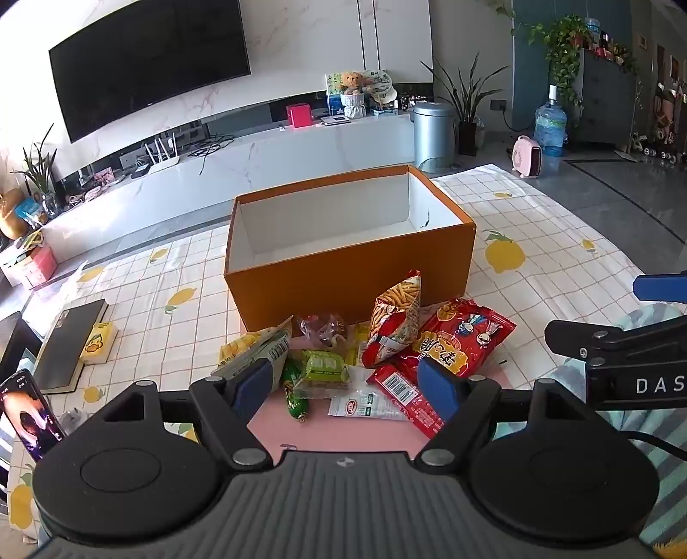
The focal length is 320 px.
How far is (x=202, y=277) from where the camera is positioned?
517 mm

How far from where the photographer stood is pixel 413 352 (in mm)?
336

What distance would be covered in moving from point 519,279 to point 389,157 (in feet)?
5.287

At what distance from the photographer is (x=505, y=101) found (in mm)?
2014

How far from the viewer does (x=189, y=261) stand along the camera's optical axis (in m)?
0.561

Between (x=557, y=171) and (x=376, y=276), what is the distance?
2.125 meters

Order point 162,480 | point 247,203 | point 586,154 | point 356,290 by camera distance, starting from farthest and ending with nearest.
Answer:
point 586,154
point 247,203
point 356,290
point 162,480

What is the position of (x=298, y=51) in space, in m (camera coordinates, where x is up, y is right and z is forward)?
(1.381, -0.277, 1.496)

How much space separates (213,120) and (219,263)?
1592mm

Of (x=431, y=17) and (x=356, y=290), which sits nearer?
(x=356, y=290)

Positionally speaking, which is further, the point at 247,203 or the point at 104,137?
the point at 104,137

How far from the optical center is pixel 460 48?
168.1cm

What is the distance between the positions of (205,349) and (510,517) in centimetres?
42.1

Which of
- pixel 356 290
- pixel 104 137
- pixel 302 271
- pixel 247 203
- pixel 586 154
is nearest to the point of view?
pixel 302 271

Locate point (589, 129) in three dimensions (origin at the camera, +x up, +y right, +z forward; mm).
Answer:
(1410, 2177, 1967)

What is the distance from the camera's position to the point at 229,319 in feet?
1.434

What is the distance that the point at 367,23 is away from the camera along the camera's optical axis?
4.801ft

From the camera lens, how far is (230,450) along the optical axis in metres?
0.062

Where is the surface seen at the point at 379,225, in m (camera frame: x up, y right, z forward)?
(0.112, 0.061, 0.569)

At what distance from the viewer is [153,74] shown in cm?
124.3

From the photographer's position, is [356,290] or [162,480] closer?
[162,480]

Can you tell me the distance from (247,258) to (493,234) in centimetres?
42.1

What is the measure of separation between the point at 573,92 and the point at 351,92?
190.7cm
